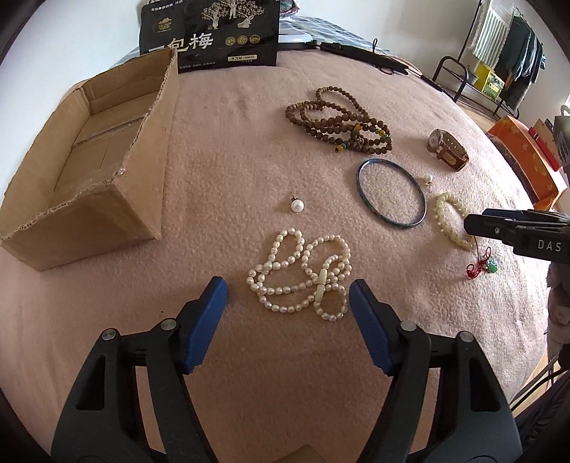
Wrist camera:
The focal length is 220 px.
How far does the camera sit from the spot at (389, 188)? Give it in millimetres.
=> About 169 mm
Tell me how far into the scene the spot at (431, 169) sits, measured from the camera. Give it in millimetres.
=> About 191 mm
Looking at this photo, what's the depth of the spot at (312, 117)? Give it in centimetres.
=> About 21.0 cm
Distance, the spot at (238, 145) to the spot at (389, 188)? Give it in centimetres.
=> About 13.3 cm
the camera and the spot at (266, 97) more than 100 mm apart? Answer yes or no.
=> Yes
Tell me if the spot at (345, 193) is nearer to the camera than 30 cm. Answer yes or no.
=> Yes
